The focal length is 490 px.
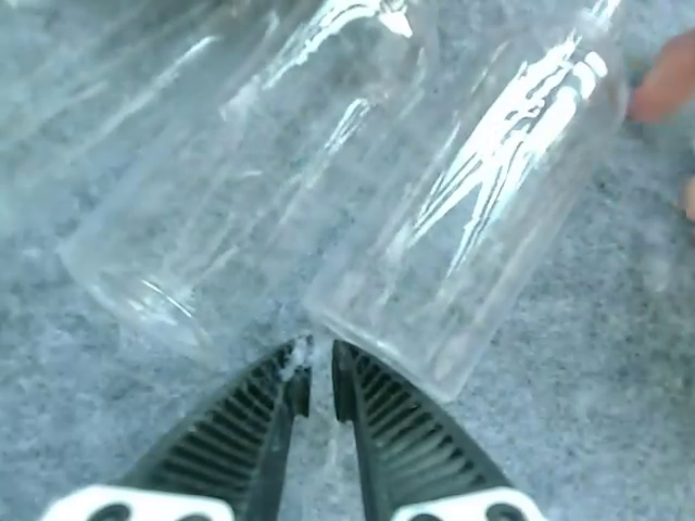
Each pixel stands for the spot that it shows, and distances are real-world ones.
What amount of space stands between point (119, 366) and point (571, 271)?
0.125 m

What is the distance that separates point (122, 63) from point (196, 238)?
0.169ft

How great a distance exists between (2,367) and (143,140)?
6.6 cm

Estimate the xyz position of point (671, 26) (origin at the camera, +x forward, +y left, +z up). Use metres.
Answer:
(0.154, -0.099, 0.074)

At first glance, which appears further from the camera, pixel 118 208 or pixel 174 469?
pixel 118 208

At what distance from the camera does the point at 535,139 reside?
5.68 inches

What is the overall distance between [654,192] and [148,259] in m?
0.146

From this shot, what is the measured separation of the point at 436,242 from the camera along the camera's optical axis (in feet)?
0.450

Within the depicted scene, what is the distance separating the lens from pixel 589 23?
151 mm

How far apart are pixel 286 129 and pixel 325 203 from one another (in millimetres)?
23

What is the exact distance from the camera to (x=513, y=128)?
0.144 metres

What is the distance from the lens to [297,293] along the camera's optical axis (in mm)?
131

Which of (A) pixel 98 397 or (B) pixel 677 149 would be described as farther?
(B) pixel 677 149

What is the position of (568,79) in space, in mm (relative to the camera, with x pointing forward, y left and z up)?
(148, -63, 54)

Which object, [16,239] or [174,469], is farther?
[16,239]

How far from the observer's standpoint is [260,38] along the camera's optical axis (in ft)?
0.452

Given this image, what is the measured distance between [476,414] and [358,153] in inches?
3.11

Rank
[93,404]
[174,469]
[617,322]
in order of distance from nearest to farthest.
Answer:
[174,469], [93,404], [617,322]

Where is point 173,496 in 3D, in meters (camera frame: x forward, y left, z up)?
(0.073, 0.028, -0.035)

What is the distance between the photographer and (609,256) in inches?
5.64

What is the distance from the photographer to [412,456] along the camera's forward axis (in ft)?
0.283

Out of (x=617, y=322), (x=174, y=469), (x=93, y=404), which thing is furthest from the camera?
(x=617, y=322)

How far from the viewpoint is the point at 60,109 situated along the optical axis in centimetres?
12.9
